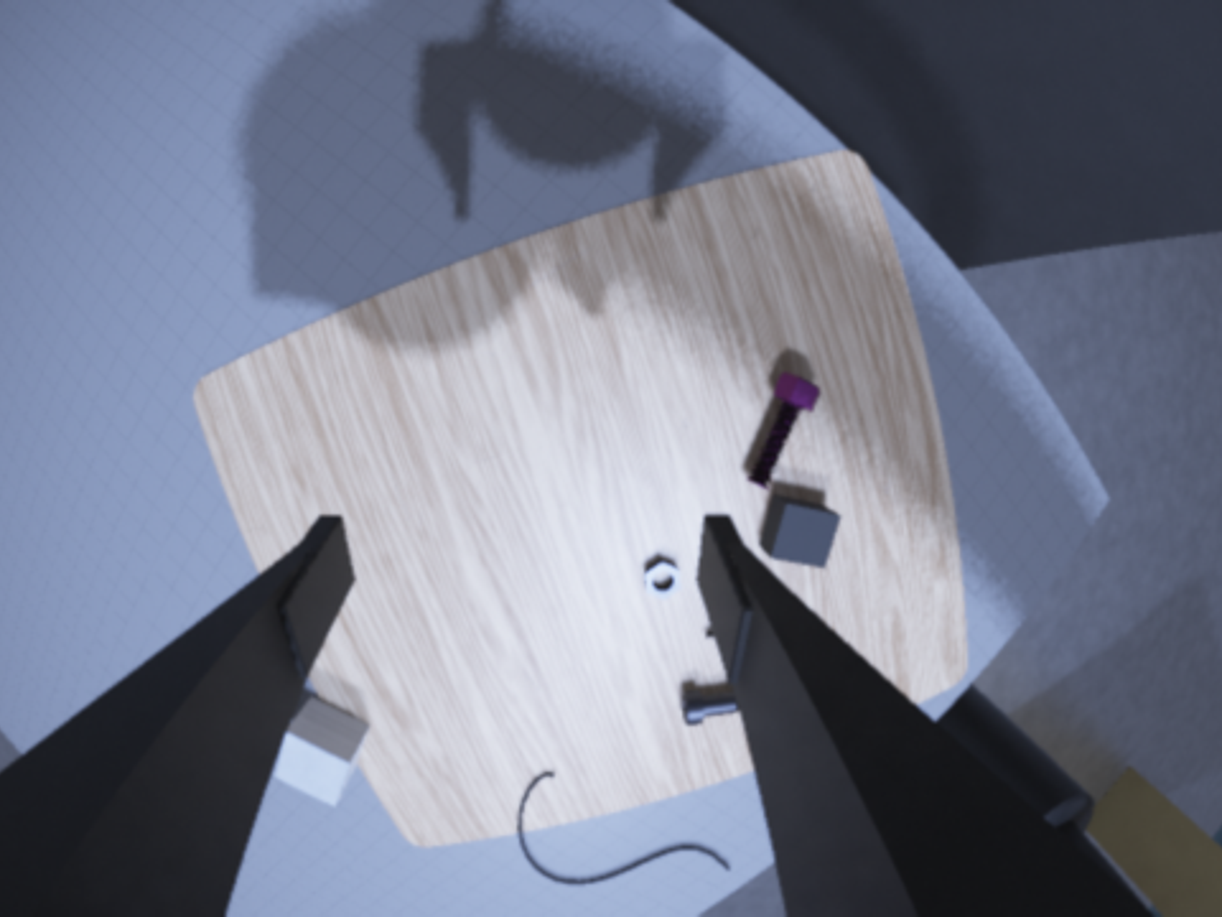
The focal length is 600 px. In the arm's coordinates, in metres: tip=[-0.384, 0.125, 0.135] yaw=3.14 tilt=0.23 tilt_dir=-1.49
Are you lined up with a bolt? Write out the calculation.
Bolt: at (787, 408)
Spot straight below the gripper: (551, 446)
Error right in the picture: about 0.105 m
Error up in the picture: about 0.018 m
Picture right, in the arm's axes = (cos(yaw), sin(yaw)) = (cos(3.14), sin(3.14)) = (-1.000, 0.002)
Picture up, in the arm's axes = (-sin(yaw), cos(yaw)) = (-0.002, -1.000)
Move = error right * picture right + error up * picture up = 0.105 * (-1.000, 0.002) + 0.018 * (-0.002, -1.000) = (-0.105, -0.018) m
Goal = tip + move = (-0.384, 0.125) + (-0.105, -0.018) = (-0.489, 0.107) m
Distance to move = sqrt((-0.105)^2 + (-0.018)^2) = 0.107 m
Lined up (within 0.02 m)? 0.107 >= 0.02, so no
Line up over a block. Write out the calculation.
Block: at (798, 531)
Spot straight below the gripper: (551, 446)
Error right in the picture: about 0.111 m
Error up in the picture: about -0.036 m
Picture right, in the arm's axes = (cos(yaw), sin(yaw)) = (cos(3.14), sin(3.14)) = (-1.000, 0.002)
Picture up, in the arm's axes = (-sin(yaw), cos(yaw)) = (-0.002, -1.000)
Move = error right * picture right + error up * picture up = 0.111 * (-1.000, 0.002) + (-0.036) * (-0.002, -1.000) = (-0.111, 0.036) m
Goal = tip + move = (-0.384, 0.125) + (-0.111, 0.036) = (-0.495, 0.161) m
Distance to move = sqrt((-0.111)^2 + 0.036^2) = 0.117 m
Lined up already (within 0.02 m)? 0.117 >= 0.02, so no
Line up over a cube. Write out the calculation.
Cube: at (322, 750)
Spot straight below the gripper: (551, 446)
Error right in the picture: about -0.118 m
Error up in the picture: about -0.148 m
Picture right, in the arm's axes = (cos(yaw), sin(yaw)) = (cos(3.14), sin(3.14)) = (-1.000, 0.002)
Picture up, in the arm's axes = (-sin(yaw), cos(yaw)) = (-0.002, -1.000)
Move = error right * picture right + error up * picture up = -0.118 * (-1.000, 0.002) + (-0.148) * (-0.002, -1.000) = (0.118, 0.148) m
Goal = tip + move = (-0.384, 0.125) + (0.118, 0.148) = (-0.266, 0.273) m
Distance to move = sqrt(0.118^2 + 0.148^2) = 0.189 m
Lined up already (within 0.02 m)? 0.189 >= 0.02, so no
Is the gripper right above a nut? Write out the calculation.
Nut: at (668, 587)
Spot straight below the gripper: (551, 446)
Error right in the picture: about 0.054 m
Error up in the picture: about -0.067 m
Picture right, in the arm's axes = (cos(yaw), sin(yaw)) = (cos(3.14), sin(3.14)) = (-1.000, 0.002)
Picture up, in the arm's axes = (-sin(yaw), cos(yaw)) = (-0.002, -1.000)
Move = error right * picture right + error up * picture up = 0.054 * (-1.000, 0.002) + (-0.067) * (-0.002, -1.000) = (-0.054, 0.067) m
Goal = tip + move = (-0.384, 0.125) + (-0.054, 0.067) = (-0.438, 0.192) m
Distance to move = sqrt((-0.054)^2 + 0.067^2) = 0.086 m
Lined up (within 0.02 m)? 0.086 >= 0.02, so no
